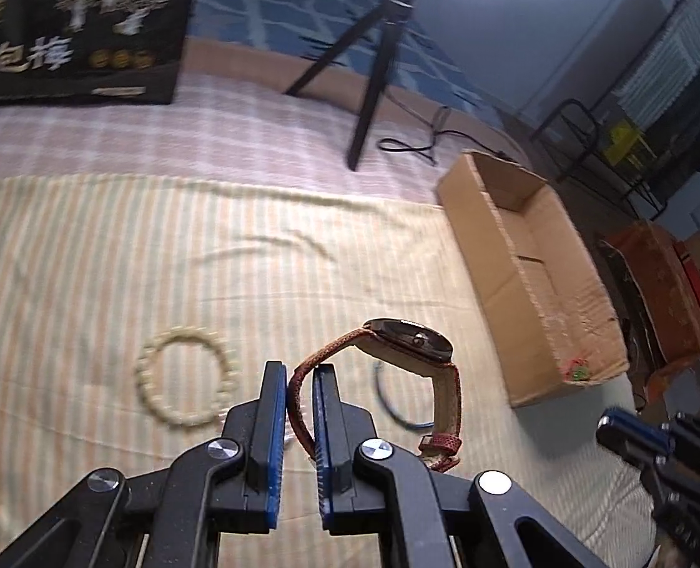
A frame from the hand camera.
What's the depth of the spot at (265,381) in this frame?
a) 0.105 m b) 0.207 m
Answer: a
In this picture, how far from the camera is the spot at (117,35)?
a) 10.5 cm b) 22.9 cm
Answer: b
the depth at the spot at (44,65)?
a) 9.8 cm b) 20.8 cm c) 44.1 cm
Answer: b
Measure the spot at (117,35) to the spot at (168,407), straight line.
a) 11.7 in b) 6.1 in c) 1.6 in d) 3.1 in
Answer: a
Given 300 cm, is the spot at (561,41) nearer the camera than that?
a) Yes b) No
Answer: a
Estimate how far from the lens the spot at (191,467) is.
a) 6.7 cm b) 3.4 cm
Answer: a
